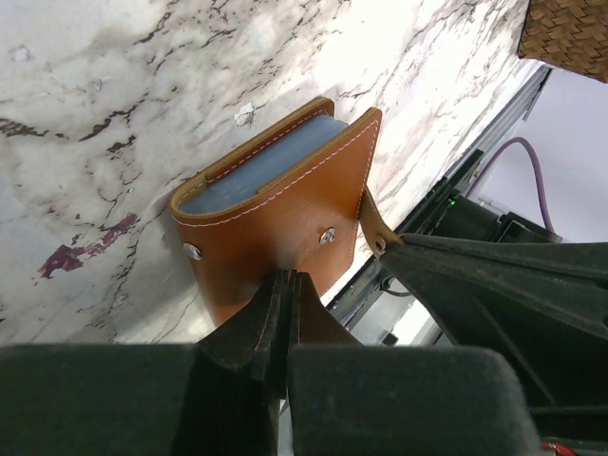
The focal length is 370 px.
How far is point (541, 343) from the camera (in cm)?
13.1
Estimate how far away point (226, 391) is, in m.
0.05
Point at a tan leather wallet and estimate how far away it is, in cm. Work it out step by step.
Position in the image: (298, 223)
Opposite edges: (196, 274), (370, 163)
Size in pixels = sqrt((370 - 196)^2 + (274 - 163)^2) = 206 px
True size: about 7.8 cm
Depth = focal length * true size / size in pixels = 370 * 7.8 / 206 = 14.0 cm
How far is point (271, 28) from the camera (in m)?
0.10
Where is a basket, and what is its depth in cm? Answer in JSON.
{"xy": [564, 35], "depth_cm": 29.5}
